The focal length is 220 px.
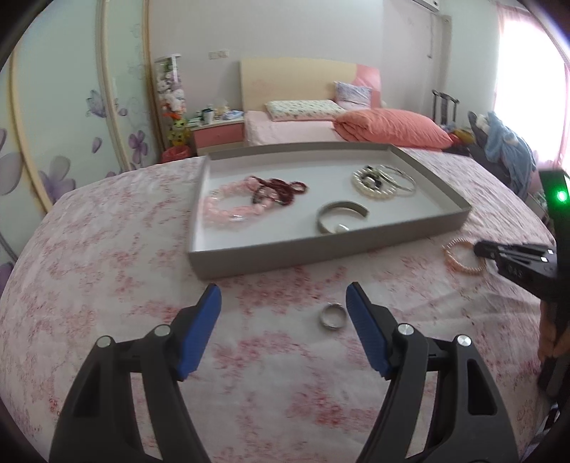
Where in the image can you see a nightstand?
[217,131]

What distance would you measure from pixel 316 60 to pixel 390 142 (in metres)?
1.352

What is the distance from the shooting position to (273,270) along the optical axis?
185 mm

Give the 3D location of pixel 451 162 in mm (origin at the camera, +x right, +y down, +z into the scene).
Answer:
(429, -180, 418)

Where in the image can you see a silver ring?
(333,316)

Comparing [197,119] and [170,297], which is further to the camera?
[197,119]

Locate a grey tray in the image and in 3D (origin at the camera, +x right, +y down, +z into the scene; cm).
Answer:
[285,256], at (0.1, 1.9, 17.4)

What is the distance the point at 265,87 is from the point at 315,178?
1.961 m

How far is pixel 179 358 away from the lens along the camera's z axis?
0.207 ft

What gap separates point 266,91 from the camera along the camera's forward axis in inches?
69.96

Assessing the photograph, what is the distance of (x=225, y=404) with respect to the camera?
103mm

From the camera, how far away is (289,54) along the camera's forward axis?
1.611m

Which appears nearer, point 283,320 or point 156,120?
point 283,320

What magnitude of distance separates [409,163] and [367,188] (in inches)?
4.97

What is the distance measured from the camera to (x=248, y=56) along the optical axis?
1559 mm

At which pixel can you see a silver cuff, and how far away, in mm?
[340,215], 239 mm

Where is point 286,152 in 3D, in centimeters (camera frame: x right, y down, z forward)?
(0.5, -12.5, 32.8)

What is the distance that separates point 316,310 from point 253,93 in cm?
213.9

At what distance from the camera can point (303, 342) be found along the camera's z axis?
0.138 meters

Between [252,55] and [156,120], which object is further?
[156,120]

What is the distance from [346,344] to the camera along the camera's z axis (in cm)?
13.5
